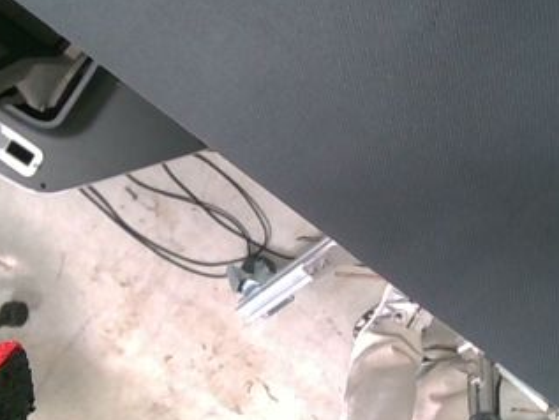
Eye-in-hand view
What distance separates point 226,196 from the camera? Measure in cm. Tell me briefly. 140cm from the camera.
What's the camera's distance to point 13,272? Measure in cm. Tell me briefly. Roughly 167cm.
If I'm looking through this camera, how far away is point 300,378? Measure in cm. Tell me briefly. About 166cm from the camera.
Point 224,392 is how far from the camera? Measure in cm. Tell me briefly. Approximately 176cm.
